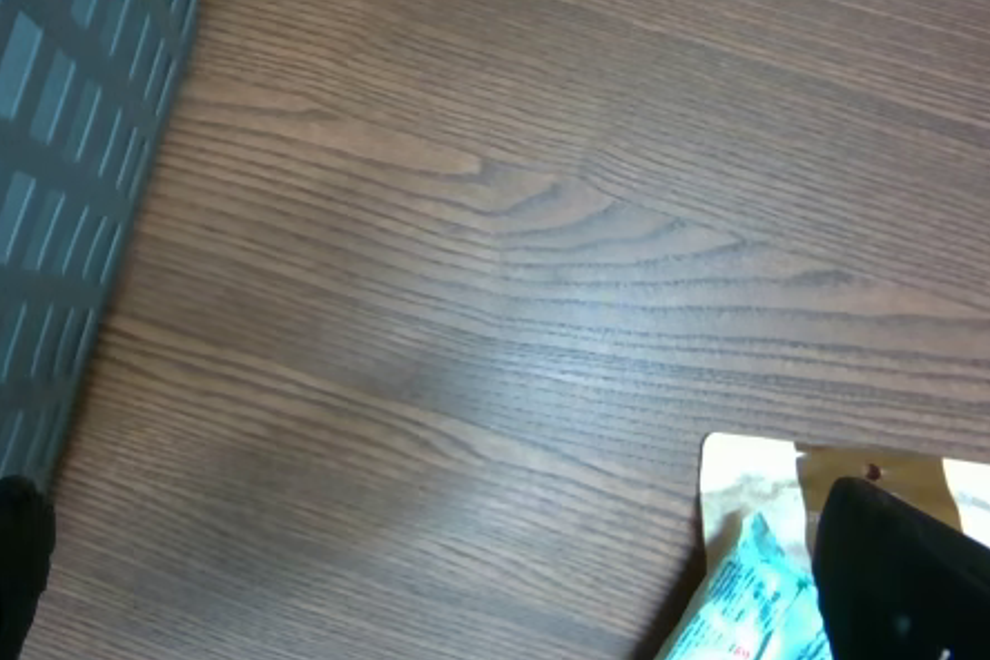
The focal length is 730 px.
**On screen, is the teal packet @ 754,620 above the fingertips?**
no

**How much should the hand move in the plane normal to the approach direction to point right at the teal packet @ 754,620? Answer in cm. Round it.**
14cm to the right; 19cm down

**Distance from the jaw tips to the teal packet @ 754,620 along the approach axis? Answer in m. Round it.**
0.13m

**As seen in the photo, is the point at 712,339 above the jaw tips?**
yes

